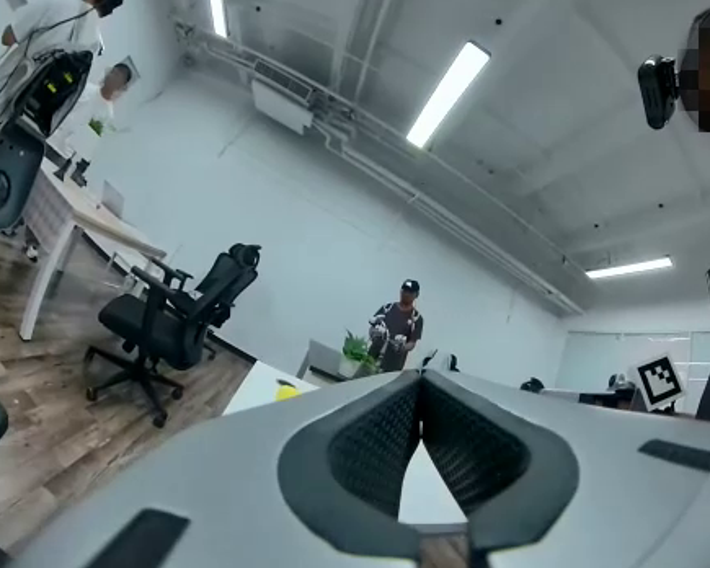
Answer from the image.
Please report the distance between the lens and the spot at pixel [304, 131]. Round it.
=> 324 centimetres
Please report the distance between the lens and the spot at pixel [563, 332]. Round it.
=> 367 centimetres
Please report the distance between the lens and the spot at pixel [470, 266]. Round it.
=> 355 centimetres
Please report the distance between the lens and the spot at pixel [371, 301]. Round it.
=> 328 centimetres
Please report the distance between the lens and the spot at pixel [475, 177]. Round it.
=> 318 centimetres
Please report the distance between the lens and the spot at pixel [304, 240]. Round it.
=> 318 centimetres
